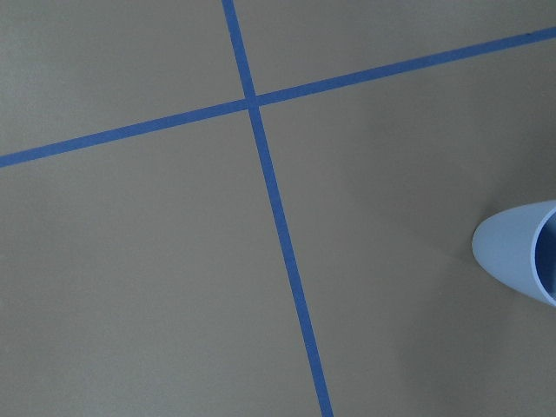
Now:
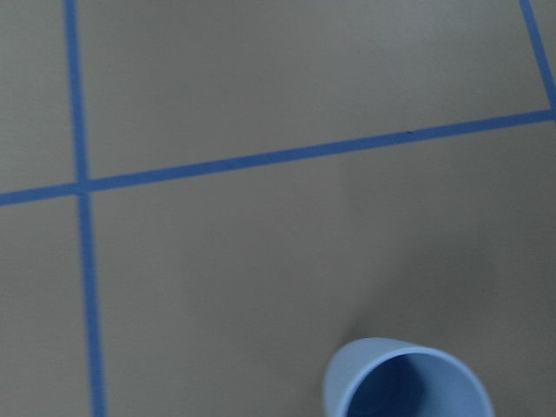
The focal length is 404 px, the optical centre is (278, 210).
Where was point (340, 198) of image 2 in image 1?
[473, 97]
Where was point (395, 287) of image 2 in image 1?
[524, 171]
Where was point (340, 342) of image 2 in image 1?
[480, 218]
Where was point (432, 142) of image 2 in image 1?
[551, 42]
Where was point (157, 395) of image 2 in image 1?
[335, 267]
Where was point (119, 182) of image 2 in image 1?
[283, 96]
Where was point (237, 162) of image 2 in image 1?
[382, 71]
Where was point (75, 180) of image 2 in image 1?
[245, 97]
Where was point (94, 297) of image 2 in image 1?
[275, 193]
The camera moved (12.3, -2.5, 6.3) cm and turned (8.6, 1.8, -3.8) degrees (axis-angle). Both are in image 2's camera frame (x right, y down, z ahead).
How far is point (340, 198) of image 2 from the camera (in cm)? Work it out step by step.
In image 1: (473, 97)
Lens distortion: small
With the camera's turn undone = (473, 97) rotated by (-8.6, -1.8, 3.8) degrees = (457, 173)
Parallax in x = 457 − 340 = 117 px
Pixels from centre = 457 − 278 = 179 px
Depth = (focal length × move right − pixels from centre × move ahead) / parallax = (404 × 12.3 − 179 × 6.3) / 117 = (4969.2 − 1127.7) / 117 = 3841.5 / 117 = 32.8 cm
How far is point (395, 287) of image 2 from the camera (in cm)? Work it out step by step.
In image 1: (524, 171)
Lens distortion: small
With the camera's turn undone = (524, 171) rotated by (-8.6, -1.8, 3.8) degrees = (507, 248)
Parallax in x = 507 − 395 = 112 px
Pixels from centre = 507 − 278 = 229 px
Depth = (focal length × move right − pixels from centre × move ahead) / parallax = (404 × 12.3 − 229 × 6.3) / 112 = (4969.2 − 1442.7) / 112 = 3526.5 / 112 = 31.5 cm
